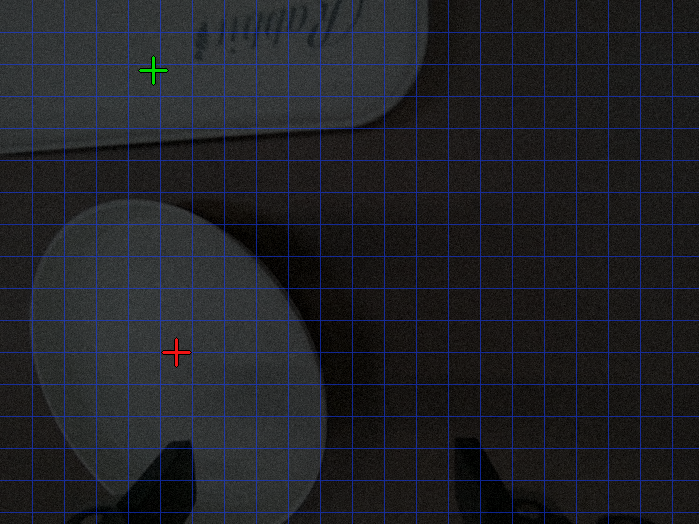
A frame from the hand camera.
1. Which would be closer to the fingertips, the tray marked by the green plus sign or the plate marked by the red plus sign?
plate
